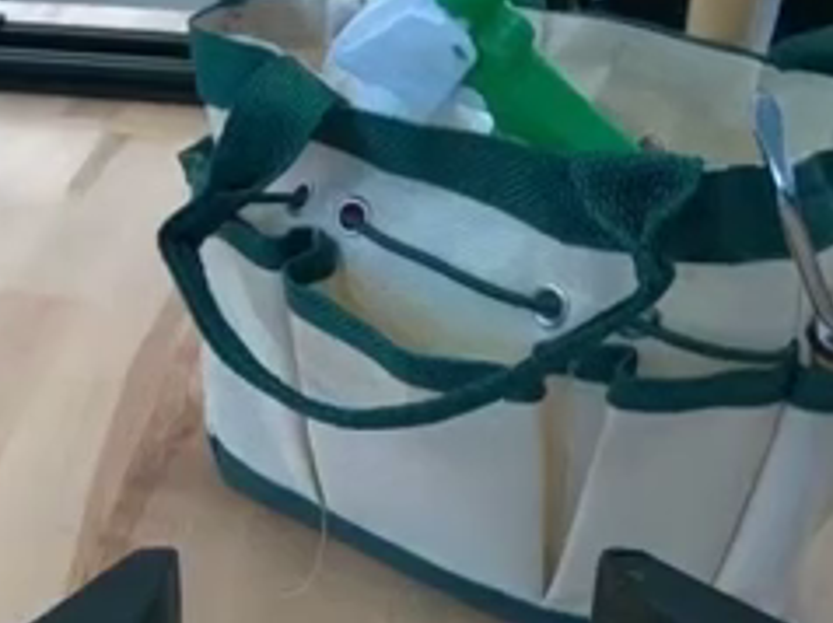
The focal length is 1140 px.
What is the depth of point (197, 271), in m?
0.283
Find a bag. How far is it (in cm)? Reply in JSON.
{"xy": [526, 390], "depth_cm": 25.9}
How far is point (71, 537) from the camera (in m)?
0.359
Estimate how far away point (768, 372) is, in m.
0.236
